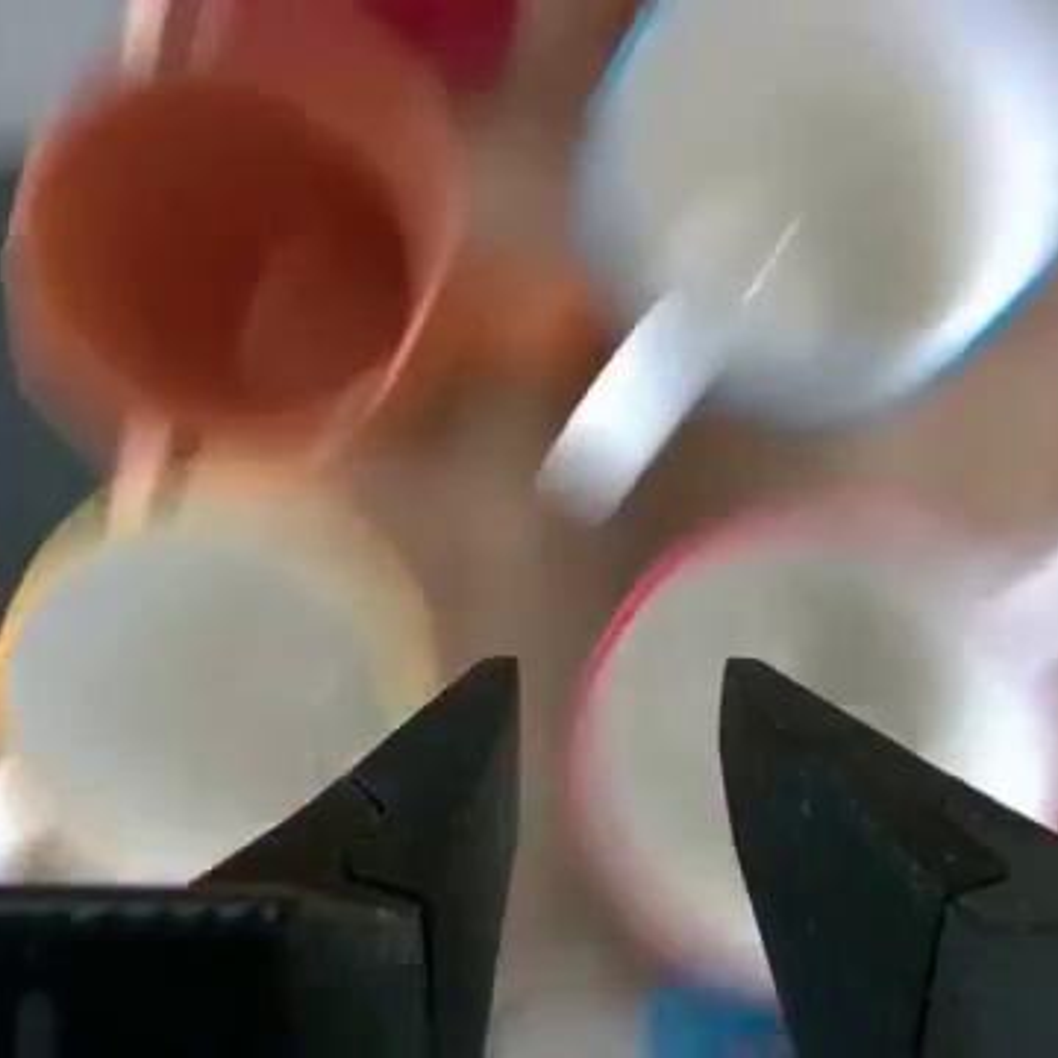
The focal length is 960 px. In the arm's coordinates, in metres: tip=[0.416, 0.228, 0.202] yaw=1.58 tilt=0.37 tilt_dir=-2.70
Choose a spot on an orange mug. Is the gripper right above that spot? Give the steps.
Orange mug: pixel (251, 298)
Spot straight below the gripper: (659, 642)
Gap right in the picture ≈ -0.115 m
Gap up in the picture ≈ 0.083 m
Picture right, in the arm's axes = (cos(yaw), sin(yaw)) = (cos(1.58), sin(1.58)) = (-0.009, 1.000)
Picture up, in the arm's axes = (-sin(yaw), cos(yaw)) = (-1.000, -0.009)
Move = gap right × picture right + gap up × picture up = -0.115 × (-0.009, 1.000) + 0.083 × (-1.000, -0.009) = (-0.082, -0.116) m
Target = tip + move = (0.416, 0.228) + (-0.082, -0.116) = (0.334, 0.112) m
Length of the move = √((-0.082)² + (-0.116)²) = 0.142 m
Lined up (within 0.02 m)? 0.142 ≥ 0.02, so no
